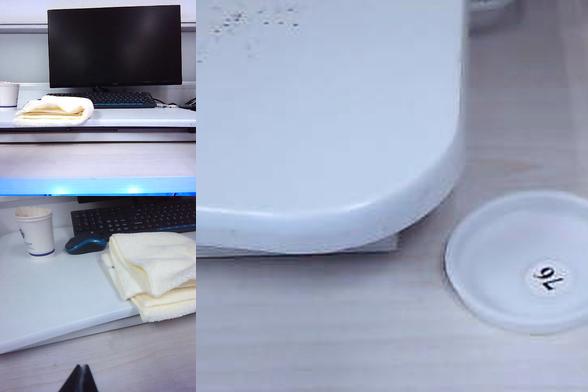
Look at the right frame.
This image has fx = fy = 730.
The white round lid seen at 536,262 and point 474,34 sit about 17.3 centimeters from each other.
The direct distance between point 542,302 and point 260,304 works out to 10.6 centimeters.
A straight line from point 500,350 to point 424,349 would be 2.7 centimeters long.
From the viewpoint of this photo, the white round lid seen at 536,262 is 27.6 centimeters away.
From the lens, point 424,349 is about 25.5 centimeters away.
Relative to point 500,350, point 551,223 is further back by 3.8 centimeters.
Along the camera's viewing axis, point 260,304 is 27.9 centimeters out.
